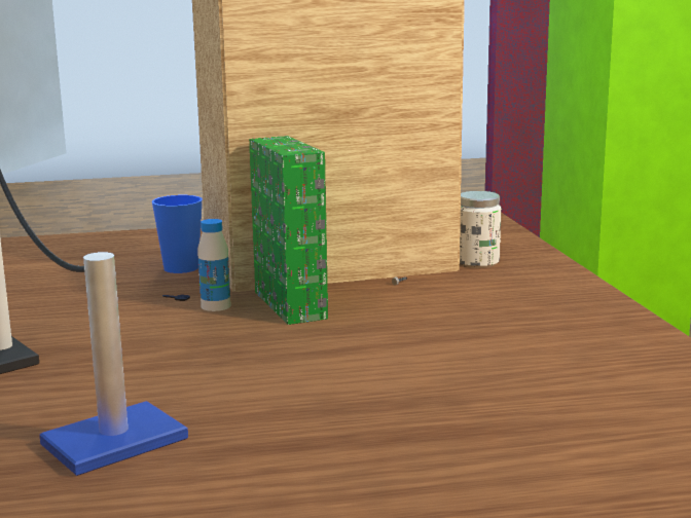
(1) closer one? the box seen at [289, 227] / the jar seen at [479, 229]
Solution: The box.
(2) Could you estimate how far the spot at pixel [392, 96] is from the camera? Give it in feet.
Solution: Approx. 4.8 feet.
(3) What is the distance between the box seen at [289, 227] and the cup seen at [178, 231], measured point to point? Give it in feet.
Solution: Approx. 1.0 feet.
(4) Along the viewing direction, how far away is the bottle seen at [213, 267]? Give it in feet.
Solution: Approx. 4.6 feet.
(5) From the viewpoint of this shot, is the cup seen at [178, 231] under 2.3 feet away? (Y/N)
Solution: N.
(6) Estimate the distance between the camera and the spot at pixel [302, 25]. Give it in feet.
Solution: Approx. 4.6 feet.
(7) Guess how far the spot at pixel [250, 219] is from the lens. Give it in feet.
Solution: Approx. 4.8 feet.
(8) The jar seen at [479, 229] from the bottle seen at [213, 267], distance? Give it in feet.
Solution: Approx. 1.4 feet.
